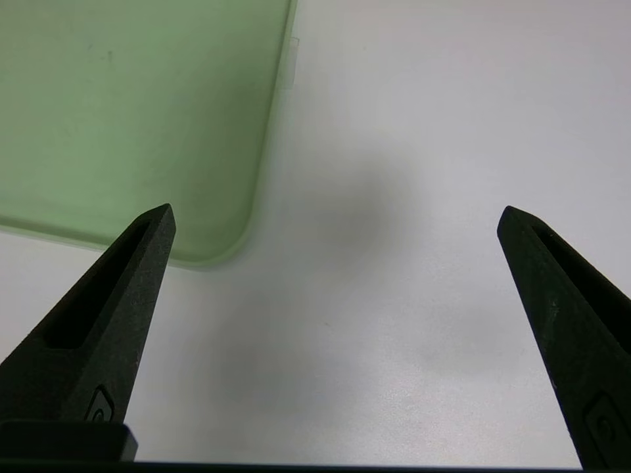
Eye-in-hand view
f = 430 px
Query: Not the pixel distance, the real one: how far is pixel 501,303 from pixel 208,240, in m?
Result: My estimate is 0.165 m.
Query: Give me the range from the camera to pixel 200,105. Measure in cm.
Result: 24.7 cm.
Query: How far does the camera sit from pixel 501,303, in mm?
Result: About 233 mm.
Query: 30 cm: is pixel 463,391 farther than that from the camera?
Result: no
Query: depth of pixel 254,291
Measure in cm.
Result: That's 24.0 cm.
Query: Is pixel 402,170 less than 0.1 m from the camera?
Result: no
